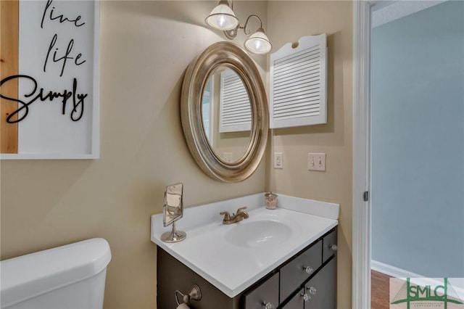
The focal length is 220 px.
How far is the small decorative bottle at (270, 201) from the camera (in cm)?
152.1
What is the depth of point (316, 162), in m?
1.387
